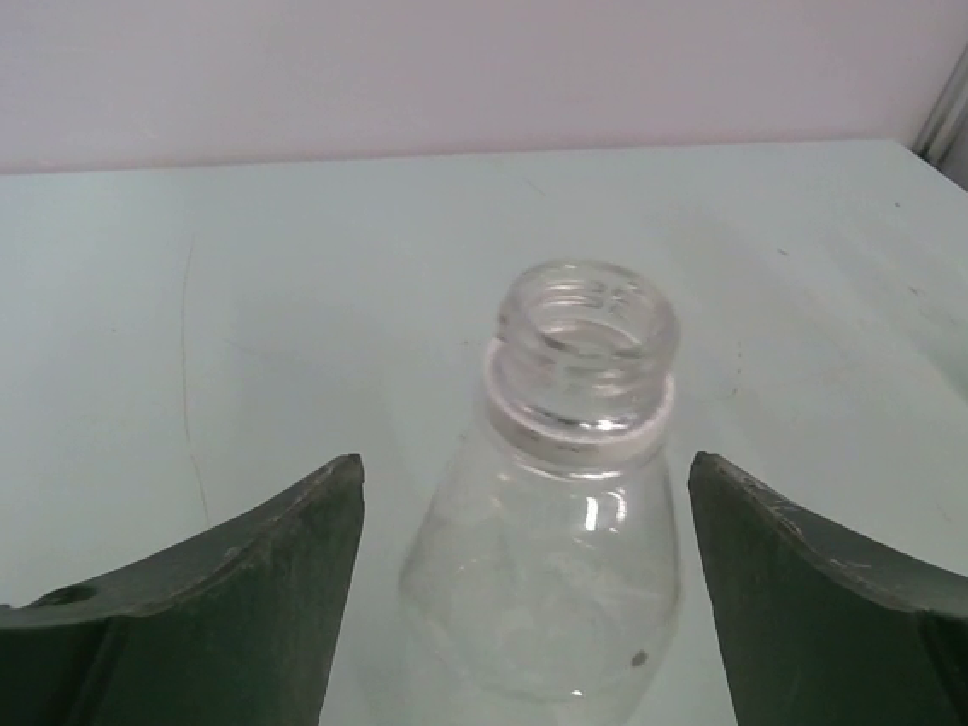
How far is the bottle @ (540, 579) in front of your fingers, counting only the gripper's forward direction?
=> Approx. 4.3 cm
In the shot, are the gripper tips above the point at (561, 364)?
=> No
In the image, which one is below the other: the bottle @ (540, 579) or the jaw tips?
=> The bottle @ (540, 579)
